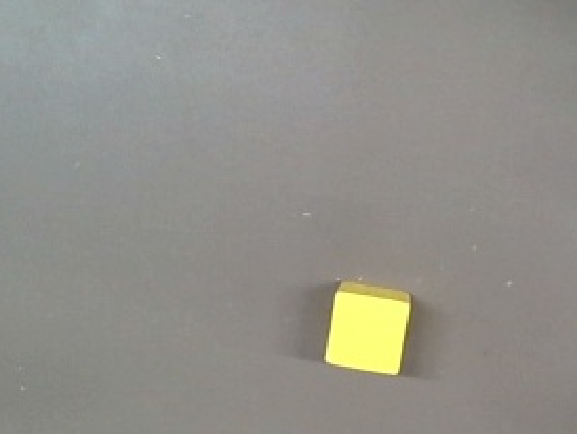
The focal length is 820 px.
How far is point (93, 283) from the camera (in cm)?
58.5
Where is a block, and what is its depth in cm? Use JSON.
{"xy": [367, 336], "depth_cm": 53.5}
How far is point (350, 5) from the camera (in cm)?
55.9
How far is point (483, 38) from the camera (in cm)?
55.9
